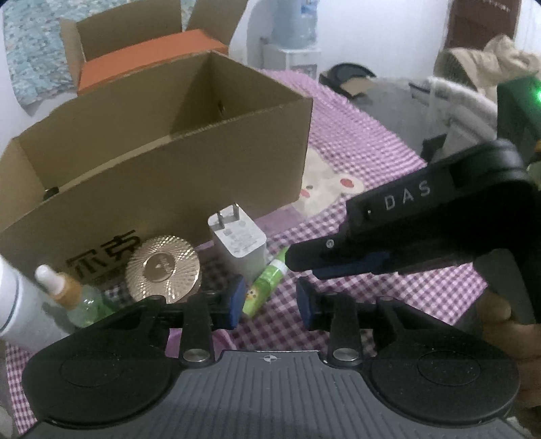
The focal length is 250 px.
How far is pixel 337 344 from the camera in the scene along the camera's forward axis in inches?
2.61

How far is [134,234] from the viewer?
16.0cm

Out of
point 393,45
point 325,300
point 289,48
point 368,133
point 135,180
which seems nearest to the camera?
point 325,300

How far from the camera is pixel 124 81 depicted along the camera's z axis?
0.235 m

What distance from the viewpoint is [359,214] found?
3.96 inches

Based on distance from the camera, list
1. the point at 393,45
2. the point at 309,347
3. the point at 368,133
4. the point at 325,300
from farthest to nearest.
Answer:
the point at 393,45 → the point at 368,133 → the point at 309,347 → the point at 325,300

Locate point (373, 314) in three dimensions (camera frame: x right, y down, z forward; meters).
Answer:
(0.041, 0.037, 0.091)

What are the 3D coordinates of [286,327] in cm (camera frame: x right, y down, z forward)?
(1.0, 7.5, 16.9)

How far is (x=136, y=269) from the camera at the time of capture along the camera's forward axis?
0.150 m

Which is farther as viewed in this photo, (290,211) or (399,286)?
(290,211)

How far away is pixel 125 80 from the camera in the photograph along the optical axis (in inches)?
9.26

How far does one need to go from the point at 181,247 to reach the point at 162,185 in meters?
0.043

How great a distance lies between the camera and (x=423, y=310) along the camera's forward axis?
0.566 feet

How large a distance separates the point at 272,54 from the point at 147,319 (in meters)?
1.436

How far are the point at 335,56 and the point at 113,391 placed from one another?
191.7 centimetres

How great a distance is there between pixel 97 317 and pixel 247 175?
144 mm

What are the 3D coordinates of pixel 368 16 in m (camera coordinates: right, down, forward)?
(0.692, -1.480, 1.268)

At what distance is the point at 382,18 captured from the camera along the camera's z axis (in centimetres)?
131.4

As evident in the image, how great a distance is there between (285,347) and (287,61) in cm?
132.2

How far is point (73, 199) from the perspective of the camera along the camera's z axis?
11.2 cm

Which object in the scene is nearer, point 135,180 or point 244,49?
point 135,180

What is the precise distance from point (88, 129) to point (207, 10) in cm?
67.3

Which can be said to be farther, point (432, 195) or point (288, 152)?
point (288, 152)
